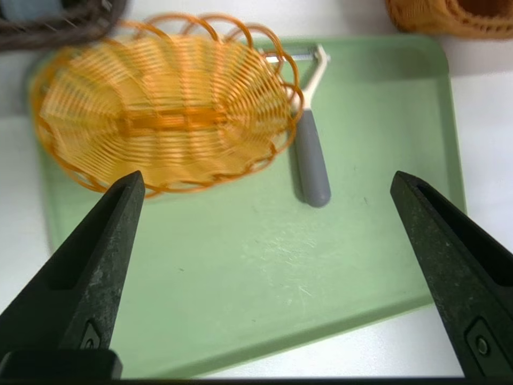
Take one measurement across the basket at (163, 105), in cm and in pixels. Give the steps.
Actual size ≈ 20.5 cm
Edges: (36, 130), (297, 80)
Size in the image = sqrt((297 - 36)^2 + (130 - 80)^2) = 266 px
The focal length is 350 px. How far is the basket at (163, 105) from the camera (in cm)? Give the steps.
Distance from the camera = focal length * actual size / size in the image = 350 * 20.5 / 266 = 27.0 cm
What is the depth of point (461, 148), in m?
0.36
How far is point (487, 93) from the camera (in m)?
0.37
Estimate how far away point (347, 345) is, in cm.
32.6
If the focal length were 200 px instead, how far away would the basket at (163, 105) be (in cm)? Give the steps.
Distance from the camera = focal length * actual size / size in the image = 200 * 20.5 / 266 = 15.4 cm
